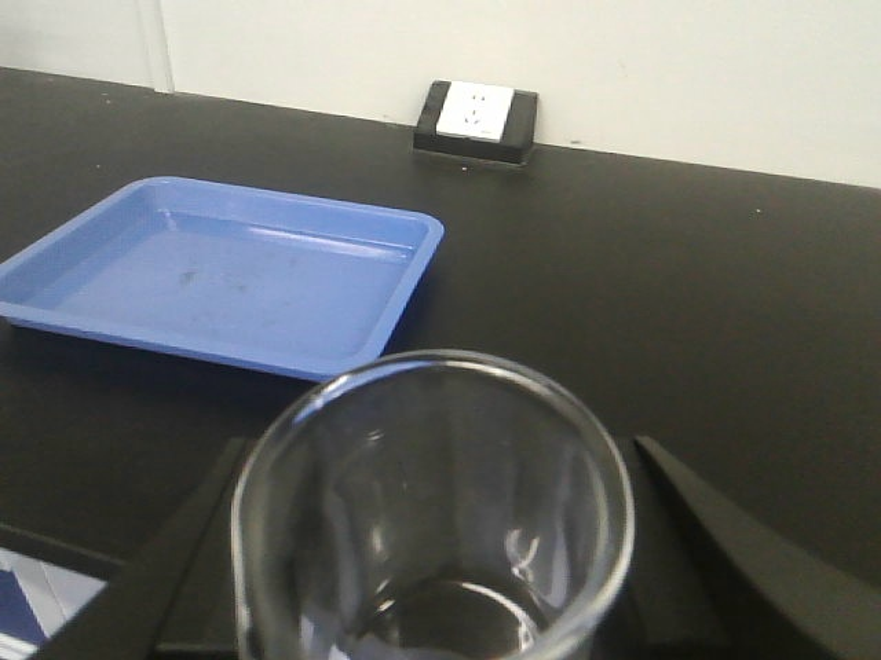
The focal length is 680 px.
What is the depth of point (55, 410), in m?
0.458
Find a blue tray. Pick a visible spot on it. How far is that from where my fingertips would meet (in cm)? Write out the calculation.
Where the fingertips would meet: at (439, 476), depth ≈ 12.0 cm
Blue tray: at (280, 282), depth ≈ 59.9 cm
Forward = object depth − fingertip depth = 59.9 − 12.0 = 47.9 cm
Right of the fingertips ≈ -14.0 cm
Down from the fingertips ≈ -5.2 cm
Total distance = √(forward² + right² + down²) = √(47.9² + (-14.0)² + (-5.2)²) = 50.2 cm
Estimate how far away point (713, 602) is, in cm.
7.8
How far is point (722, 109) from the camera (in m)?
0.855
